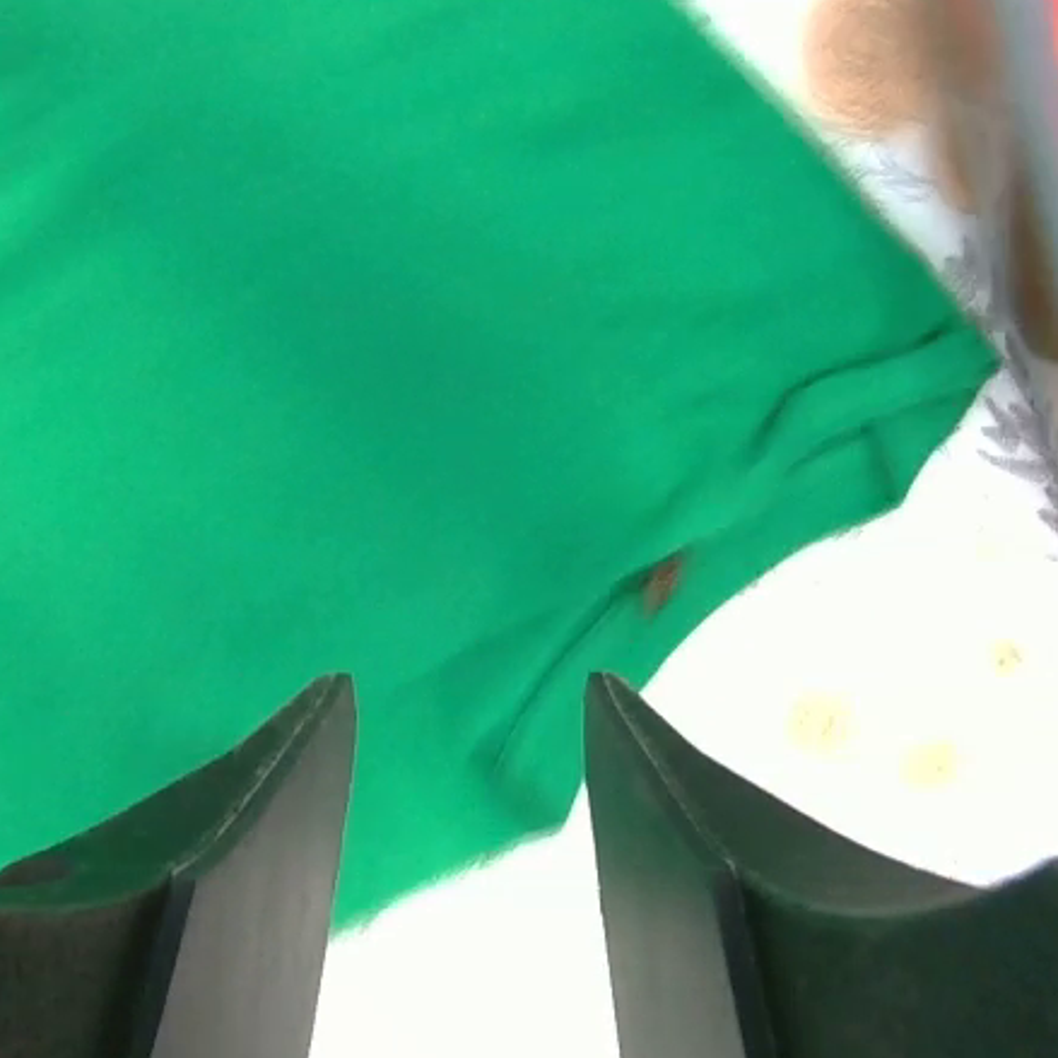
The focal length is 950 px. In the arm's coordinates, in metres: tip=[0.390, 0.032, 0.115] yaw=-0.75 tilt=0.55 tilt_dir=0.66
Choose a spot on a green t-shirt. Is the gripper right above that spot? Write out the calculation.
Green t-shirt: pixel (194, 345)
Where the gripper would land: (433, 518)
Offset right in the picture ≈ -0.058 m
Offset up in the picture ≈ 0.045 m
Picture right, in the arm's axes = (cos(yaw), sin(yaw)) = (cos(-0.75), sin(-0.75)) = (0.732, -0.682)
Picture up, in the arm's axes = (-sin(yaw), cos(yaw)) = (0.682, 0.732)
Move = offset right × picture right + offset up × picture up = -0.058 × (0.732, -0.682) + 0.045 × (0.682, 0.732) = (-0.012, 0.072) m
Goal = tip + move = (0.390, 0.032) + (-0.012, 0.072) = (0.378, 0.104) m
Length of the move = √((-0.012)² + 0.072²) = 0.073 m
Lined up (within 0.02 m)? 0.073 ≥ 0.02, so no
